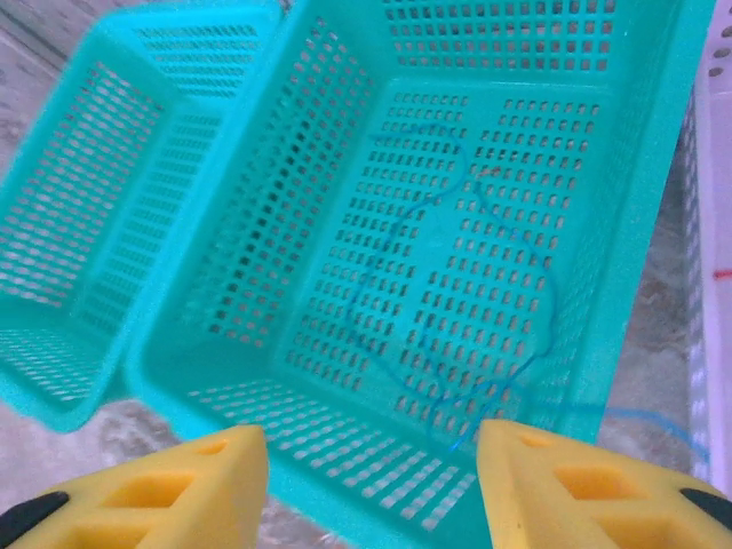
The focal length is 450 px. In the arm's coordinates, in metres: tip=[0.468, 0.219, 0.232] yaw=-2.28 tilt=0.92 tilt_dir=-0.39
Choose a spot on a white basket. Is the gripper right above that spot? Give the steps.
White basket: pixel (707, 125)
Going straight down, the gripper lands at: (504, 459)
Gap right in the image ≈ 0.126 m
Gap up in the image ≈ 0.144 m
Image right, in the arm's axes = (cos(yaw), sin(yaw)) = (cos(-2.28), sin(-2.28)) = (-0.651, -0.759)
Image up, in the arm's axes = (-sin(yaw), cos(yaw)) = (0.759, -0.651)
Move = gap right · image right + gap up · image up = 0.126 · (-0.651, -0.759) + 0.144 · (0.759, -0.651) = (0.027, -0.189) m
Target = tip + move = (0.468, 0.219) + (0.027, -0.189) = (0.495, 0.030) m
Length of the move = √(0.027² + (-0.189)²) = 0.191 m
Lined up (within 0.02 m)? 0.191 ≥ 0.02, so no
